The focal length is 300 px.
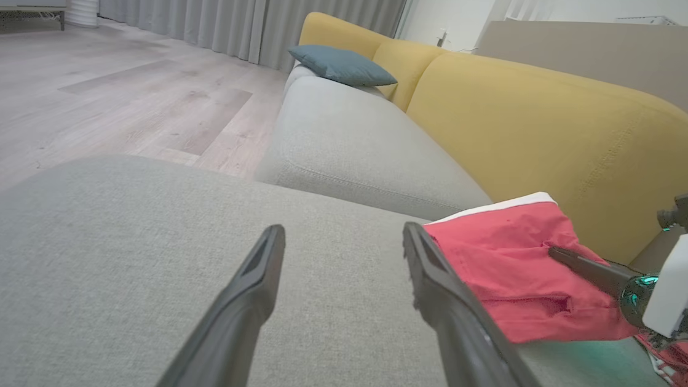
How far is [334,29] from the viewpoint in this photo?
101.77 inches

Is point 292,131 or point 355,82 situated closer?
point 292,131

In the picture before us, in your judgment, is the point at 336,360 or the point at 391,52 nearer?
the point at 336,360

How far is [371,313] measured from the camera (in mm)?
244

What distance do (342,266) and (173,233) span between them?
156 mm

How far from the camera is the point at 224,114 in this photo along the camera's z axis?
5.409 ft

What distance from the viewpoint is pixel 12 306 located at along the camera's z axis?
0.17 m

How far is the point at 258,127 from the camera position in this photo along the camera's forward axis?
5.427 ft

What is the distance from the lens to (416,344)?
9.08 inches

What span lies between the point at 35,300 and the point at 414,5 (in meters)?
3.47

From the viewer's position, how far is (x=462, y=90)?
3.705ft

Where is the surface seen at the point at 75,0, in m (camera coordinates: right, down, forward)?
(-2.157, -1.553, 2.328)

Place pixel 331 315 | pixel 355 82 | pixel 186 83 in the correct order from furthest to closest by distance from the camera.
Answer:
pixel 186 83, pixel 355 82, pixel 331 315

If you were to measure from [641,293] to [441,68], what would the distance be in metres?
1.31

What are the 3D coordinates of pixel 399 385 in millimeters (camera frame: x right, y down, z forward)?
(38, 131, 198)

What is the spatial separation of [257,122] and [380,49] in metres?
1.35

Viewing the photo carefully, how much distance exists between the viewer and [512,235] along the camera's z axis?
325 mm

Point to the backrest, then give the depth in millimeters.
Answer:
[532,114], 764 millimeters
